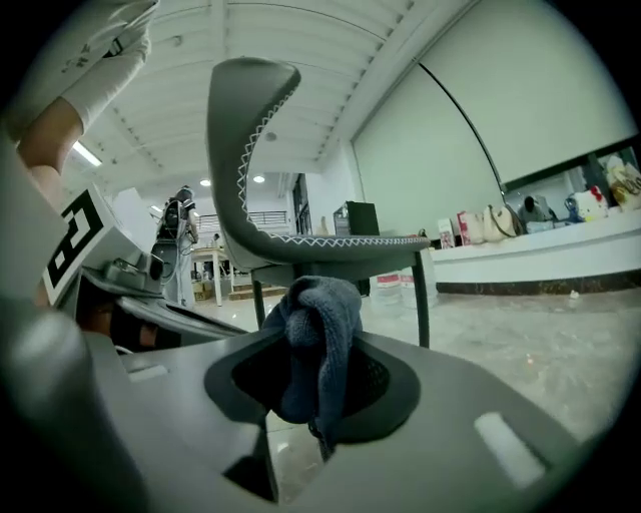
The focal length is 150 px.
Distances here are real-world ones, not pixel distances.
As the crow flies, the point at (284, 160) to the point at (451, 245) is 352.4 centimetres.
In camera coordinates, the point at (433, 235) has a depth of 137.9 centimetres.
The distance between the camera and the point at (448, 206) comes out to 117.8 centimetres.
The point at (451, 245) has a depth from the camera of 112.7 centimetres.
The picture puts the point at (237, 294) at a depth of 212.8 centimetres.
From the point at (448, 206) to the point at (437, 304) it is 95.4 centimetres.
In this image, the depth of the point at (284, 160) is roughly 316.2 centimetres.
